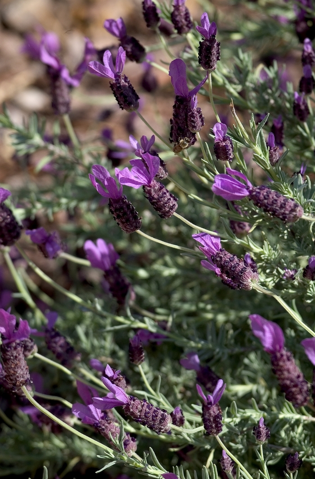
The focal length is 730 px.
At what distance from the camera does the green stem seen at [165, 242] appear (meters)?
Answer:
approximately 0.323 meters
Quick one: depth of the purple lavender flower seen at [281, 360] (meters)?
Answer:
approximately 0.344 meters
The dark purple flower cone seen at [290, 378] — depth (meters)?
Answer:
approximately 0.340 meters
